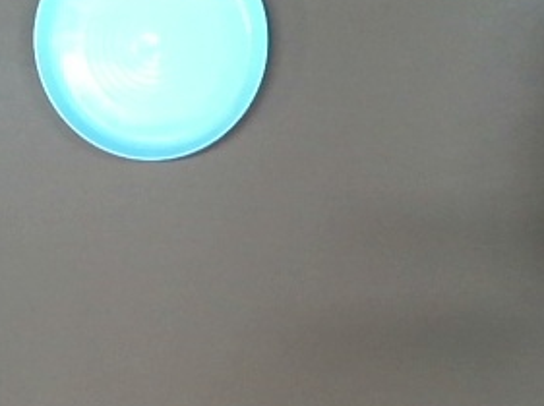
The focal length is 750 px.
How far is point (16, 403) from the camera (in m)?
0.665
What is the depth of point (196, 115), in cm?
61.0
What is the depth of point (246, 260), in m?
0.637
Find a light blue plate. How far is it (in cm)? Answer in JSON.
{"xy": [153, 18], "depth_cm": 59.8}
